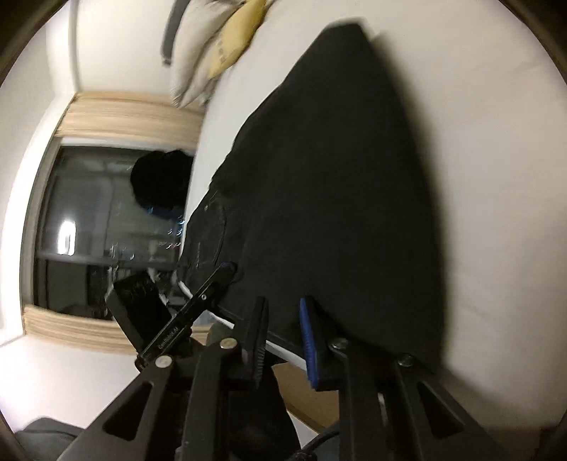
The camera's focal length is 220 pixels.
Operator: Depth to the spot at 132,143, please. In feet, please.
Robot: 6.2 ft
Operator: Determine whether the spot at 170,231 is positioned at a distance of less than 4.2 ft from the camera. Return a boolean.
Robot: false
Operator: Distance of the spot at 170,257 from the lens in feet?
Robot: 8.3 ft
Operator: Is distance camera to the spot at 122,206 smaller than 4 ft? Return a boolean.
Robot: false
Operator: What's the distance to the spot at 95,249 from the camera position in feet?
Robot: 6.4 ft
Operator: Estimate the camera's range to the spot at 114,243. In feet, please.
Robot: 7.0 ft
